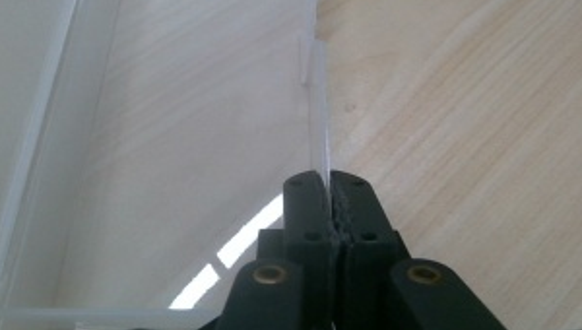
Range to the spot at [301, 165]?
0.127 m.
Distance of the spot at [354, 311] from the lens?
0.077 m.
Depth reading at the spot at [173, 121]?
0.131 m.
Tell me the distance from the camera to the spot at [567, 165].
0.131 m.
The spot at [82, 113]: less than 0.1 m from camera?
No.
Going by depth from the camera, is the spot at [61, 173] the nearer one relative to the spot at [278, 61]?
Yes.
